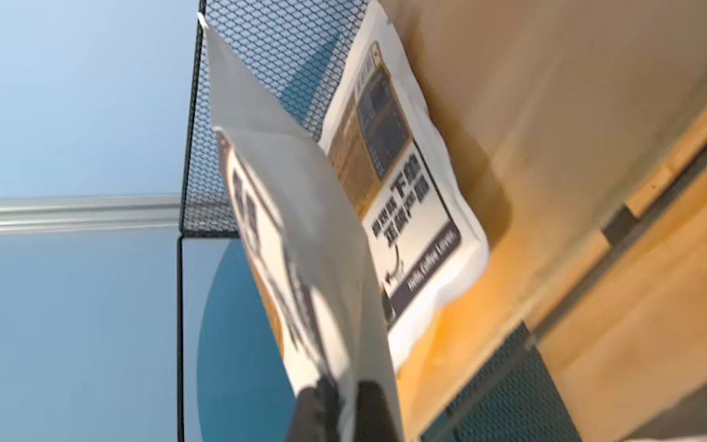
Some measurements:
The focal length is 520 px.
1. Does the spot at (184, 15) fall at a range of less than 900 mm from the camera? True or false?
true
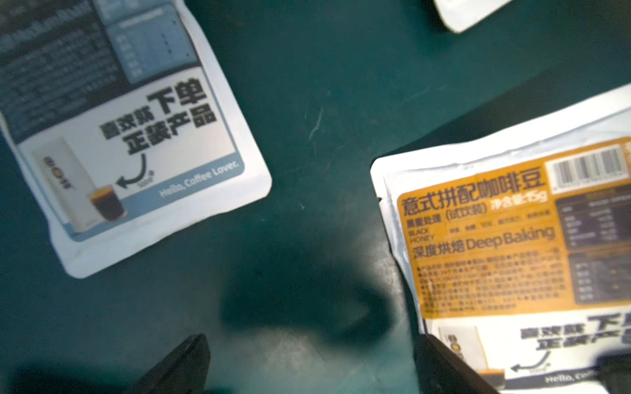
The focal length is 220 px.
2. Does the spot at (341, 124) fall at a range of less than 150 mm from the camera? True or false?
true
